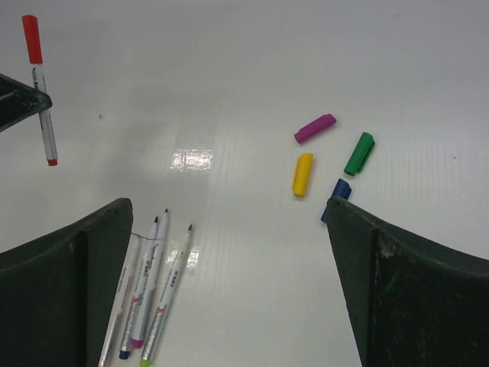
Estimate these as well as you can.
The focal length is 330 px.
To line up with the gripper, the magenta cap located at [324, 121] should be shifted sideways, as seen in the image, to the left.
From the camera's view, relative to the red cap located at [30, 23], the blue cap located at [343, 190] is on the right.
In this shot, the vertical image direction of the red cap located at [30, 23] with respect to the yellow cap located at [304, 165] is up.
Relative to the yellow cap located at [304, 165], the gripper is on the left.
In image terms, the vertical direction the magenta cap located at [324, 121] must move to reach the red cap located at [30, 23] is up.
